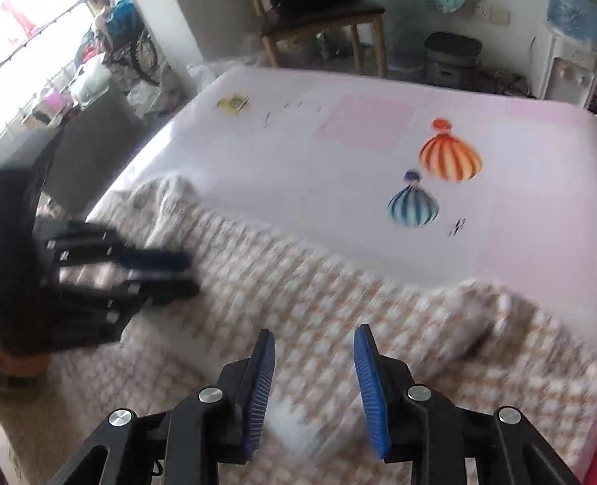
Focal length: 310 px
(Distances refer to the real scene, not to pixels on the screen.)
Euclidean the spot at x=88, y=113–the spot at x=127, y=415: 139.8cm.
depth to the spot at x=235, y=417: 6.9cm.
the spot at x=328, y=195 to the spot at x=340, y=357 dist: 15.4cm.
the spot at x=328, y=195 z-depth: 26.8cm.
closer to camera (the spot at x=127, y=415 vs the spot at x=107, y=294): The spot at x=127, y=415.
